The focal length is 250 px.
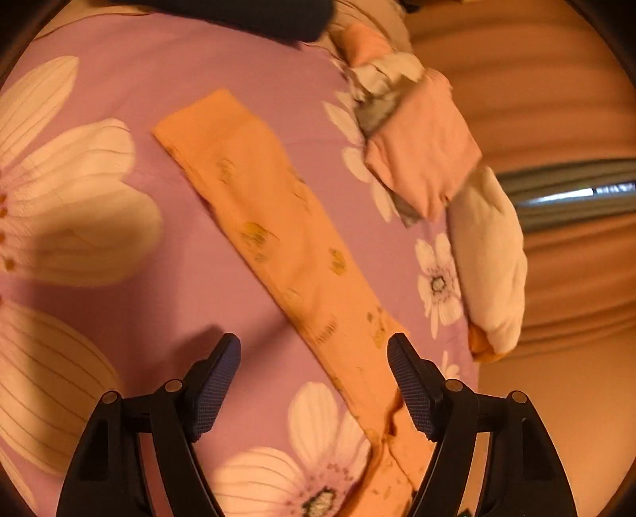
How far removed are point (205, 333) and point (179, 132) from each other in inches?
4.55

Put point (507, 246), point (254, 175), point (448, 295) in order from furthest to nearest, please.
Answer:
point (448, 295) > point (507, 246) > point (254, 175)

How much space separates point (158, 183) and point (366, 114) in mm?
355

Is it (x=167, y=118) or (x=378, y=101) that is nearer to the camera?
(x=167, y=118)

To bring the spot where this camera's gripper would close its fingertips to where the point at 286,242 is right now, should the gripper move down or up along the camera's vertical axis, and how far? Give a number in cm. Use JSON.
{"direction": "up", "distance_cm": 5.6}

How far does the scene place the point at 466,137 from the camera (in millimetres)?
376

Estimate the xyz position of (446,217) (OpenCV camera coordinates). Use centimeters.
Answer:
(31.3, -13.6, 52.8)

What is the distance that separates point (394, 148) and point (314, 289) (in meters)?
0.29

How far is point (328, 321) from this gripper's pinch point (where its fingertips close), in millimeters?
62

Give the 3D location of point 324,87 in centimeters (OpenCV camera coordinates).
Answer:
(0.9, -26.5, 27.7)

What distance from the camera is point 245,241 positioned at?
0.14 m

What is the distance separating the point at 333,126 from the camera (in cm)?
27.3

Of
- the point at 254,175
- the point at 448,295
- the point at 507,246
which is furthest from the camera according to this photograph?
the point at 448,295

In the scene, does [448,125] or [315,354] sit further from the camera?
[448,125]

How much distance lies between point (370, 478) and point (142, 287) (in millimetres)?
292

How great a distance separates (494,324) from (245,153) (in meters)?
0.69

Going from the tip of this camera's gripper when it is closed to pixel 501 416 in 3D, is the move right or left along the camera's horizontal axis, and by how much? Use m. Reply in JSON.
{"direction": "right", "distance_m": 0.063}

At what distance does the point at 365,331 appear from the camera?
238mm

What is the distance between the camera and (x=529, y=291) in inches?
42.84

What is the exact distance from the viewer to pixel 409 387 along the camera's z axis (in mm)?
84

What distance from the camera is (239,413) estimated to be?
4.57 inches

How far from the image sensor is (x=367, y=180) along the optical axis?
0.32 m

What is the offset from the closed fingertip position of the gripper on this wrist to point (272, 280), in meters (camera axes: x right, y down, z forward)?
(-0.029, -0.031, 0.023)

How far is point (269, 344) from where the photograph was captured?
0.14 metres

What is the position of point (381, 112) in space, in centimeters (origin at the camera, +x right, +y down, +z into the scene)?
(10.1, -25.8, 32.4)

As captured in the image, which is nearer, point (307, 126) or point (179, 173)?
point (179, 173)

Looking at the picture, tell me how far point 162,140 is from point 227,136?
4.8 centimetres
